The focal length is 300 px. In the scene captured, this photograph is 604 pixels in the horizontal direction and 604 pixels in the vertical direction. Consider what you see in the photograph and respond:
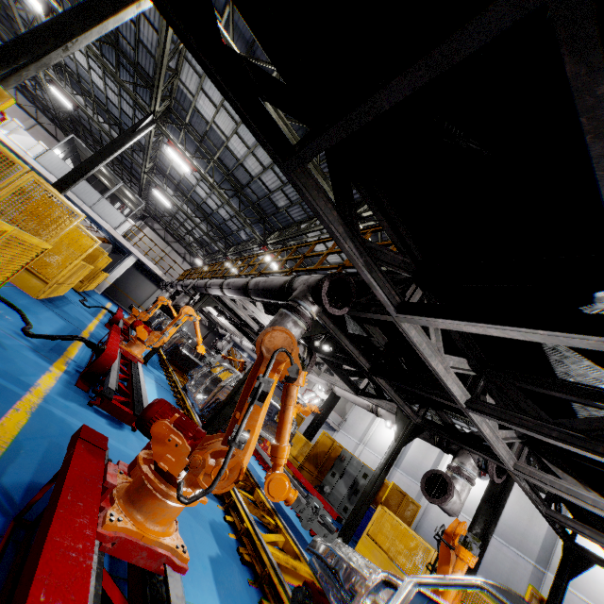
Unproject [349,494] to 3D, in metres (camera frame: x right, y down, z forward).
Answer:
(1.87, 7.58, 11.87)

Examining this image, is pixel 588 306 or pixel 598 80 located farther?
pixel 588 306

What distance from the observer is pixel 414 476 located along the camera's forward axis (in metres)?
25.5

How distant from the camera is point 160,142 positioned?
17.4 meters

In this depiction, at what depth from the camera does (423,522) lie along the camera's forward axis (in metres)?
22.8

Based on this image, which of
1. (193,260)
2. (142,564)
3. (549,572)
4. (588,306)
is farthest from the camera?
(193,260)

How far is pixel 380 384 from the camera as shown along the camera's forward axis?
624 cm

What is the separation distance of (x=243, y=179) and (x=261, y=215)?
219 cm

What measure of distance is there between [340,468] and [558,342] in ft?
41.8

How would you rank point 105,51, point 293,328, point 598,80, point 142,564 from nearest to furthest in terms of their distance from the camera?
1. point 598,80
2. point 142,564
3. point 293,328
4. point 105,51

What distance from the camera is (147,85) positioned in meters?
13.7

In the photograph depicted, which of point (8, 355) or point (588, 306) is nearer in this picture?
point (588, 306)

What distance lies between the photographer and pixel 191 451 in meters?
2.49

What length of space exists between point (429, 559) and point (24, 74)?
1447 centimetres

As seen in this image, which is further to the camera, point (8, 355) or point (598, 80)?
point (8, 355)

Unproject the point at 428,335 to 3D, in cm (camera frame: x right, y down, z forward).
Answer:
(163, 43, 387)

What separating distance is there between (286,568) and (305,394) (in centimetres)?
2795

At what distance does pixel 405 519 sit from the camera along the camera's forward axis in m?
10.3

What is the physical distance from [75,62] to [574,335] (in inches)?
969

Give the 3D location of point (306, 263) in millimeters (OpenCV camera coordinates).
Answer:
(256, -2302, 18188)

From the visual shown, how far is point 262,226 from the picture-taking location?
17.9 metres

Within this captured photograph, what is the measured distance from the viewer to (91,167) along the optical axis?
41.6 ft

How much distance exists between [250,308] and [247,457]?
6570mm
